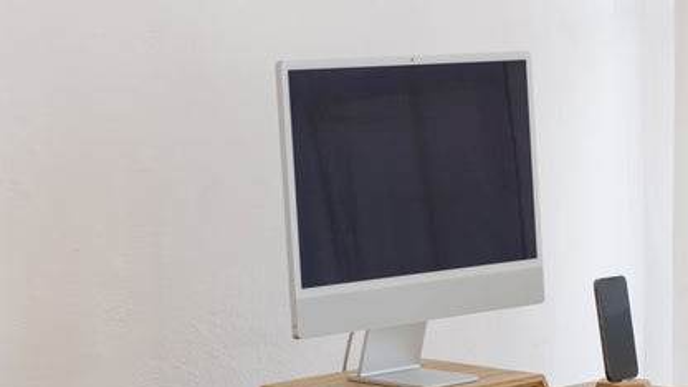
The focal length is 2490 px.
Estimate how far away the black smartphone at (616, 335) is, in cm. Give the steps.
Edges: (609, 276), (623, 381)
Actual size across the line of sight ~ 15.5 cm
Size in pixels = sqrt((623 - 609)**2 + (381 - 276)**2) = 106 px
Depth = focal length * actual size / size in pixels = 2490 * 15.5 / 106 = 364.1 cm
